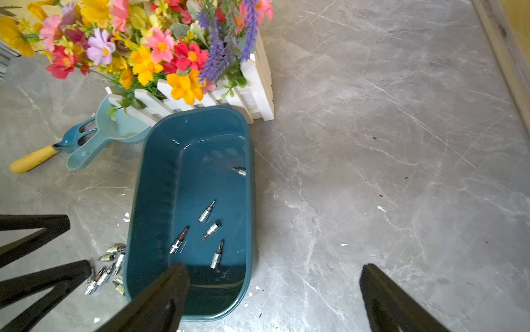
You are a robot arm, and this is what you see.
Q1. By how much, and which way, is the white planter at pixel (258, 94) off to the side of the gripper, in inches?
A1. Left 0.8 in

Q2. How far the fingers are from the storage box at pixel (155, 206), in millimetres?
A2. 257 mm

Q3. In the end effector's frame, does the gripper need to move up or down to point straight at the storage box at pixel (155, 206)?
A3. Down

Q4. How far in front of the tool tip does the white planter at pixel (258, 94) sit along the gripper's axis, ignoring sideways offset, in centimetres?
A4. 21.5 cm

